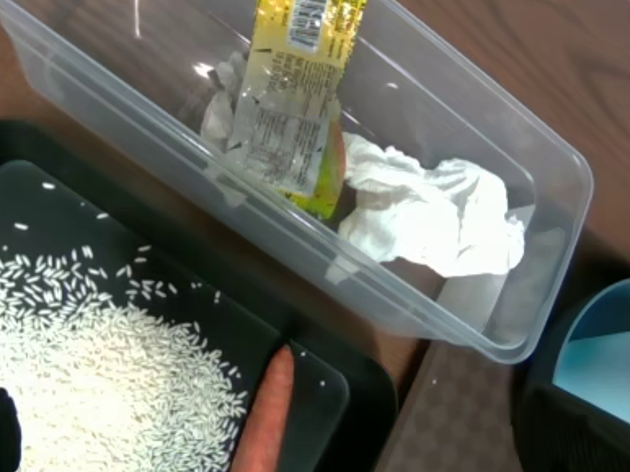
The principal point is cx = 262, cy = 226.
Work out the vector from the gripper's fingertips to the orange carrot, giving x, y, z in cm along the camera axes x right, y down, z forward. -> (-0.4, 9.5, 18.7)
Relative to the point where the closed fingertips meet, find the position of the white tissue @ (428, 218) along the camera axes x right, y down, z forward. Give the answer in cm. -> (9.6, -3.8, 21.1)
